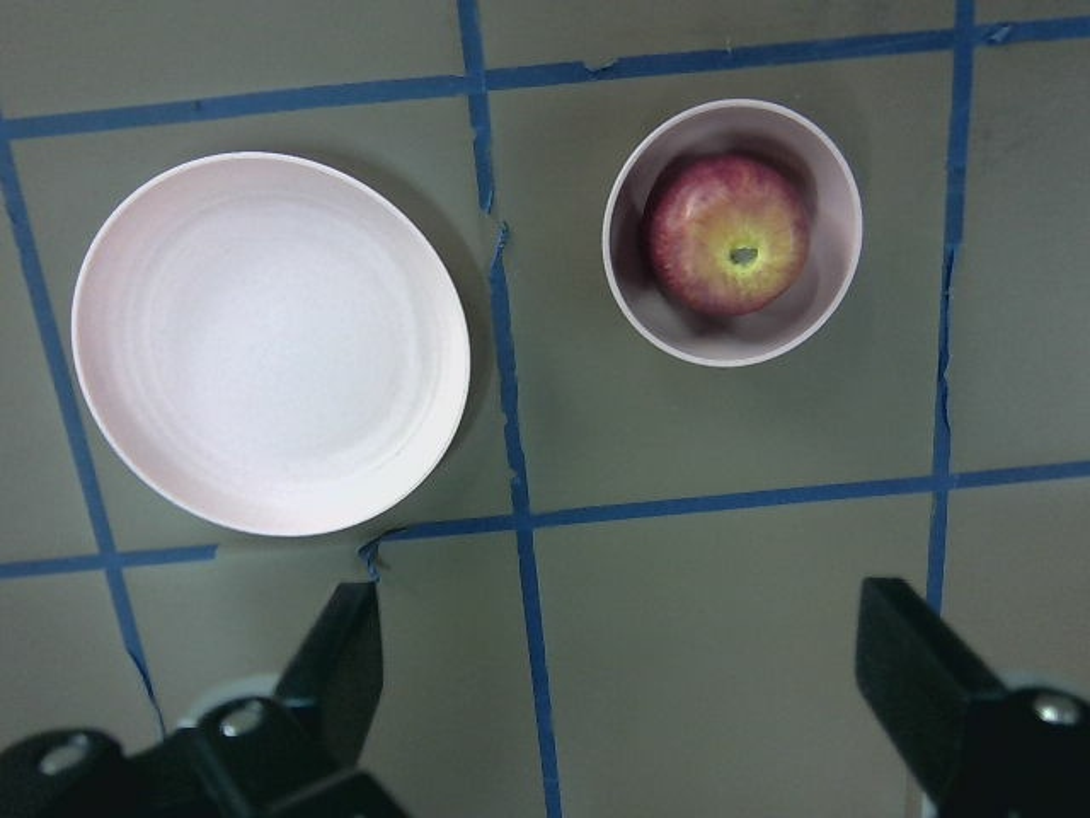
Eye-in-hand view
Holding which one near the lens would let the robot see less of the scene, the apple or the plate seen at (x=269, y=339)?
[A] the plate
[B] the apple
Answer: [A]
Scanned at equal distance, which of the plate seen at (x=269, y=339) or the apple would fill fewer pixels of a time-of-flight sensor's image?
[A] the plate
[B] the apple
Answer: [B]
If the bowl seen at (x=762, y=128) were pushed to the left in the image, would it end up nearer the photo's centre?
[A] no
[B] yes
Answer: [B]
